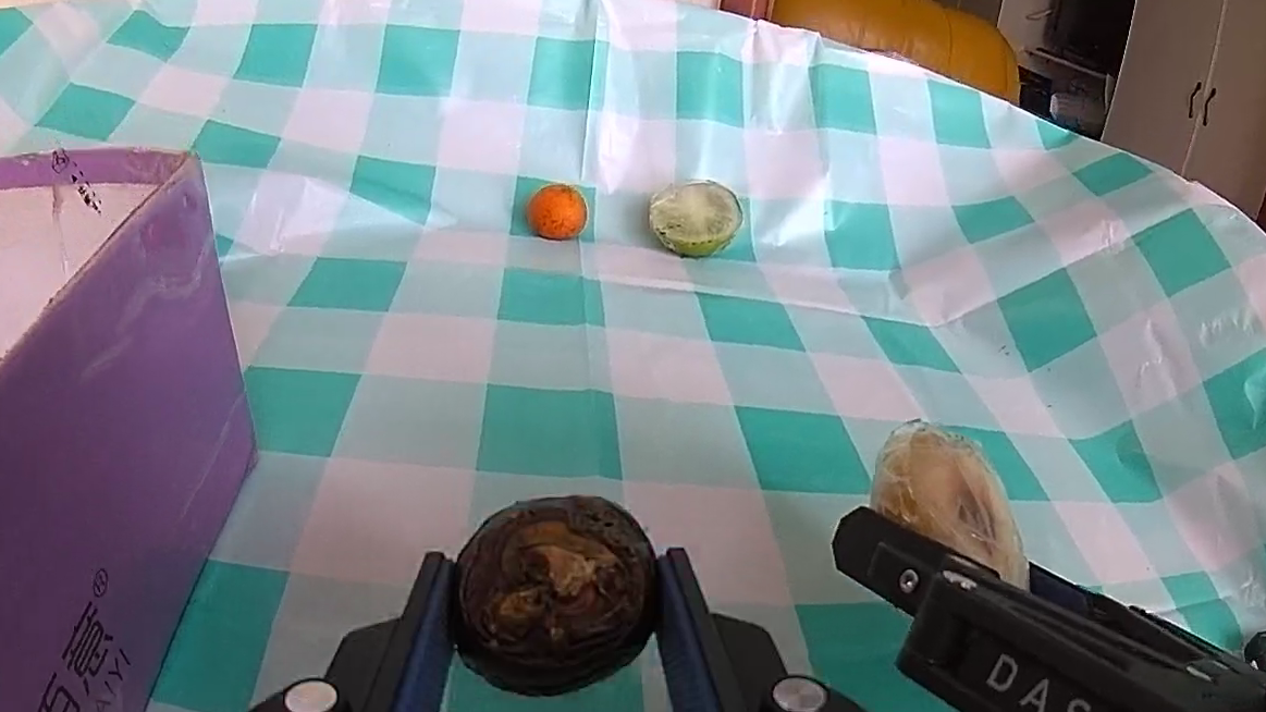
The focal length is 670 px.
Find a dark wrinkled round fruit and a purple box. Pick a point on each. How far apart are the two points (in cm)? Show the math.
Dark wrinkled round fruit: at (557, 606), depth ≈ 10.4 cm
Purple box: at (19, 519), depth ≈ 9.6 cm
Difference across the image ≈ 10.3 cm
Depth difference = 10.4 − 9.6 = 0.8 cm
Straight-line distance = √(difference across the image² + depth difference²) = √(10.3² + 0.8²) = 10.3 cm
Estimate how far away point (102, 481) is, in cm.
12.9
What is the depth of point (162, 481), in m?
0.163
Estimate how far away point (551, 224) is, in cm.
41.7
